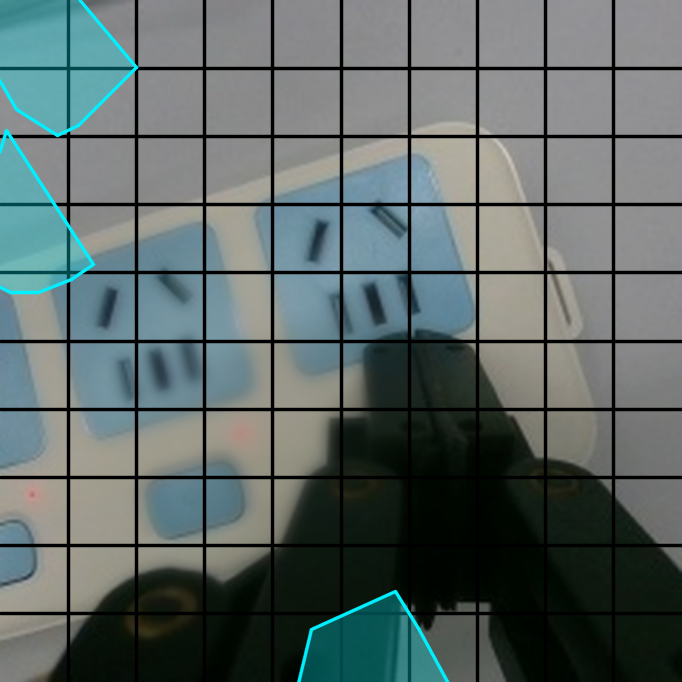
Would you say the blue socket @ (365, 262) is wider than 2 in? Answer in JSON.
{"answer": false}
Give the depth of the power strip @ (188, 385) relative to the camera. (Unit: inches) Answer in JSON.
{"answer_in": 4.5}
